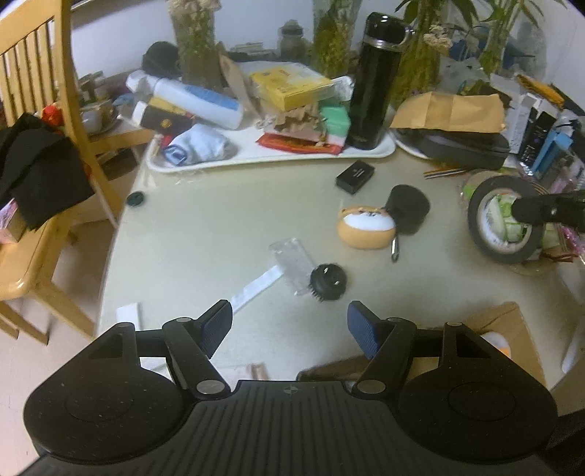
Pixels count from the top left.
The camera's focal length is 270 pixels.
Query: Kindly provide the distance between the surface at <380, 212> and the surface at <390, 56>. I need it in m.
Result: 0.236 meters
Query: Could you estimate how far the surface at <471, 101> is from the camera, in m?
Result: 0.356 meters
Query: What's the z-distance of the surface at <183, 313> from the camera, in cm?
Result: 26.4 centimeters
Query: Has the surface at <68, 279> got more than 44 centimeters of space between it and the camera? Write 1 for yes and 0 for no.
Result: 1
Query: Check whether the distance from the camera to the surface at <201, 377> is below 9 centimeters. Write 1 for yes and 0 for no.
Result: 1
